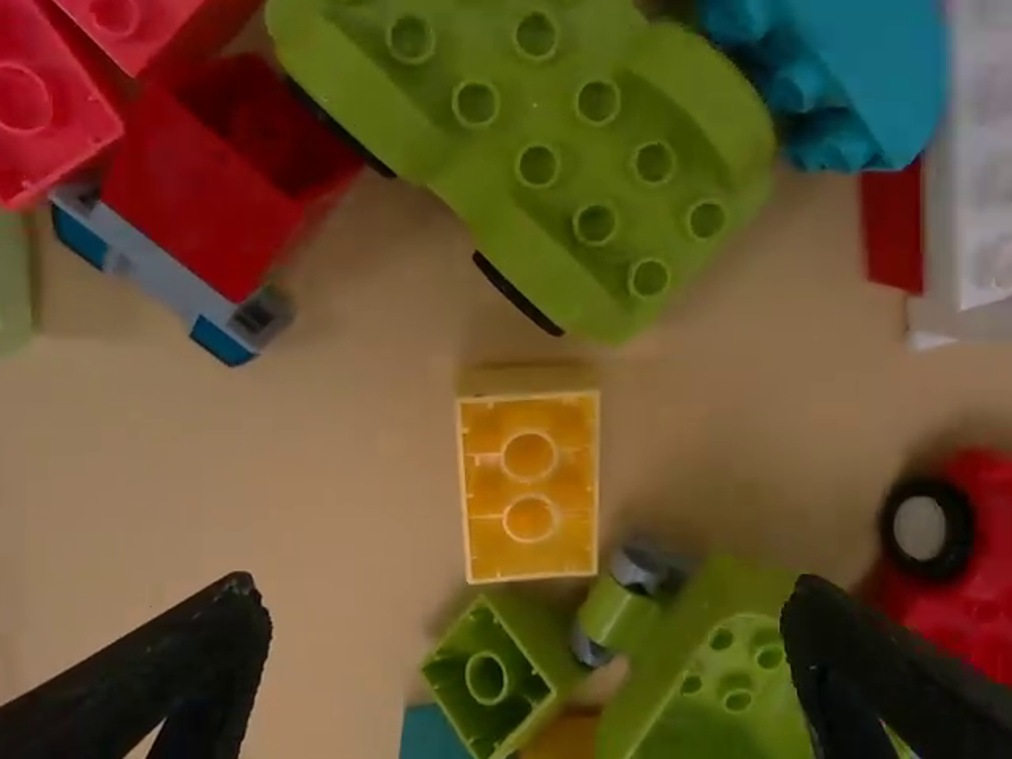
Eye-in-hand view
Query: How far does the small yellow block extend at its longest? [centimeters]
Result: 5.2 cm.
Query: How wide does the hand have to open to take the small yellow block? [centimeters]
Result: 3.2 cm.
Query: please estimate depth for the small yellow block
[centimeters]
Result: 14.7 cm.
